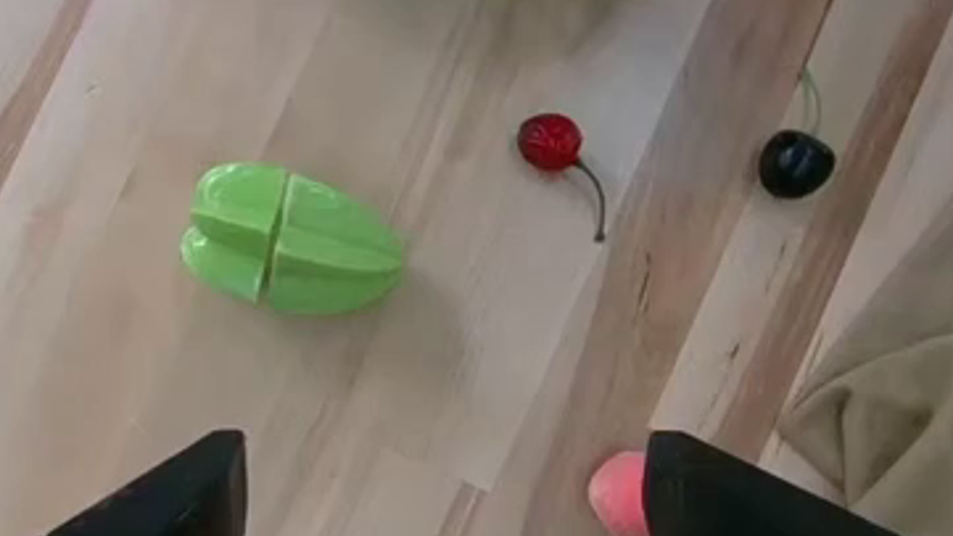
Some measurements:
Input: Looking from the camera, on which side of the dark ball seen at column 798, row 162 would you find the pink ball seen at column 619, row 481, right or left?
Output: left
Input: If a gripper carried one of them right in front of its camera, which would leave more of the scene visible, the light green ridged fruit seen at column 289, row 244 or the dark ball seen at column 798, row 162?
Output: the dark ball
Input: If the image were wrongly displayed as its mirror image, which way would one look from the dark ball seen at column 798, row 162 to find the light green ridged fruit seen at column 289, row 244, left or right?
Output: right
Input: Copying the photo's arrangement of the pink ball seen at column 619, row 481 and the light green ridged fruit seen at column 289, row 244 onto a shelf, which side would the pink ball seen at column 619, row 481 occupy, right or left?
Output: right
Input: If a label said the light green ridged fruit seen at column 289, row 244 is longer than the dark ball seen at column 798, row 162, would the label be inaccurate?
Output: no
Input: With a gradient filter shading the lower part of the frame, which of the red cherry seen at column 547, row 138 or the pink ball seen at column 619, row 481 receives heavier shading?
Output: the pink ball
